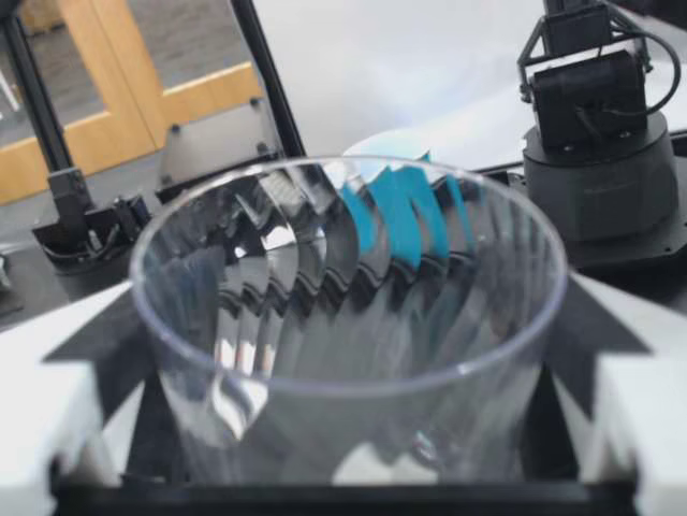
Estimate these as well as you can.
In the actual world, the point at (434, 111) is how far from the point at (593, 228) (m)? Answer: The distance is about 0.37 m.
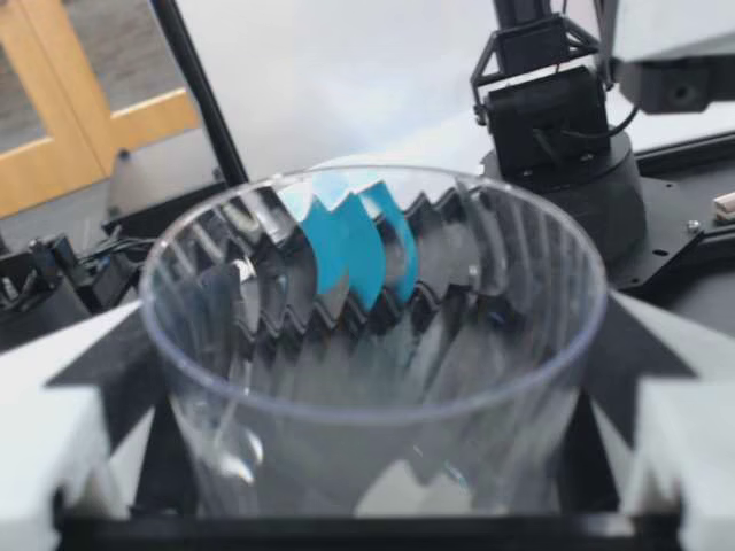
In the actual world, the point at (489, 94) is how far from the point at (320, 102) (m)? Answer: The distance is about 0.32 m.
